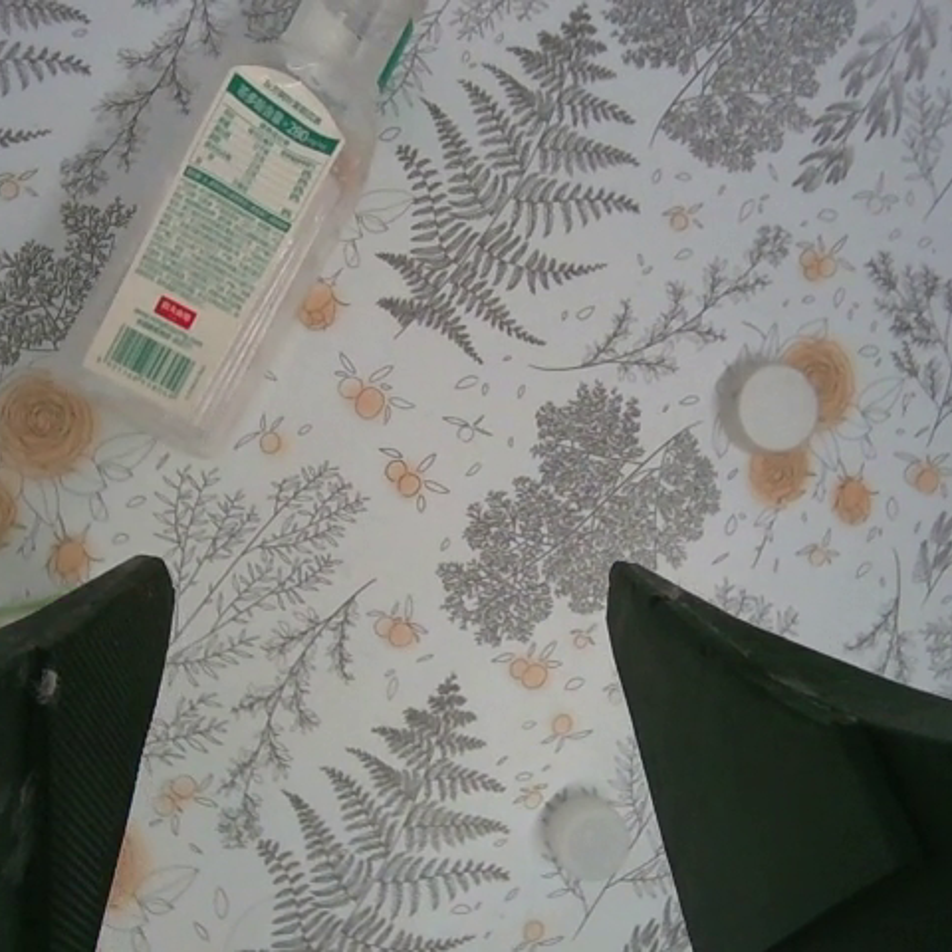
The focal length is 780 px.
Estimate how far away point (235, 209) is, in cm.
24.9
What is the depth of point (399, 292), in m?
0.318
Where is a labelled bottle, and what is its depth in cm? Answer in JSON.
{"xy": [173, 338], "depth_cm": 24.6}
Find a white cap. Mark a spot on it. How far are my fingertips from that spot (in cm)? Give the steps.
Where the fingertips would meet: pixel (385, 575), depth ~ 14.9 cm
White cap: pixel (588, 833), depth ~ 32.4 cm
Ahead = object depth - fingertip depth = 32.4 - 14.9 = 17.5 cm
Right of the fingertips ~ 8.6 cm
Down from the fingertips ~ 13.1 cm
Straight-line distance = sqrt(ahead**2 + right**2 + down**2) = sqrt(17.5**2 + 8.6**2 + 13.1**2) = 23.5 cm
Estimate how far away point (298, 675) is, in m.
0.314
